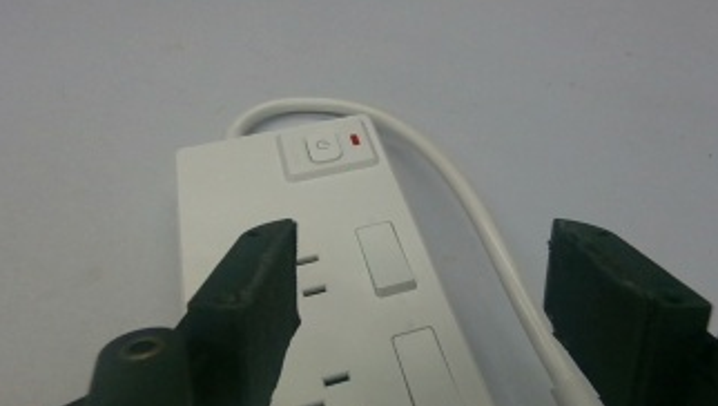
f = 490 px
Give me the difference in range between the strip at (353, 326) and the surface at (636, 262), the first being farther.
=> 0.076 metres
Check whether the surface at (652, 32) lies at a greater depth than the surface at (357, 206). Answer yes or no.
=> yes
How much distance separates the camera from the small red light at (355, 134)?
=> 0.207 metres
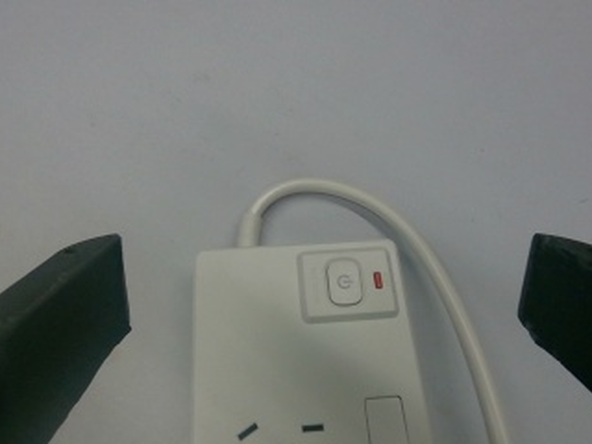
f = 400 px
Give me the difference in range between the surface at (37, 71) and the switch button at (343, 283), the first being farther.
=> 0.070 metres
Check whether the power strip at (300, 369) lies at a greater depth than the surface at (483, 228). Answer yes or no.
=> no
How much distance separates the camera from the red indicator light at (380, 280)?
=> 0.162 metres
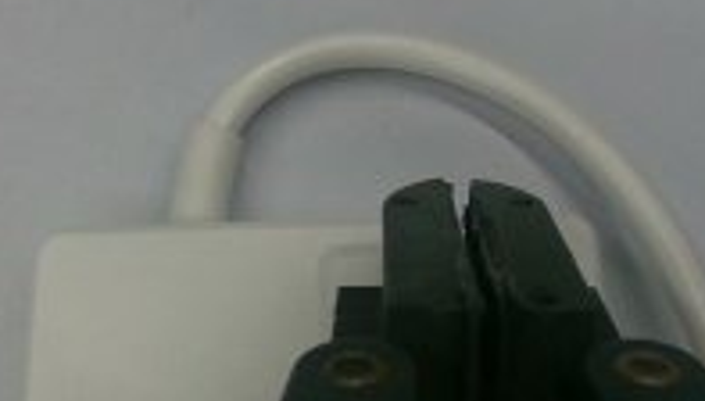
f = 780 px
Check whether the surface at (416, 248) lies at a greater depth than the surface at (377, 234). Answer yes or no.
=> no
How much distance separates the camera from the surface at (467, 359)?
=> 0.074 metres
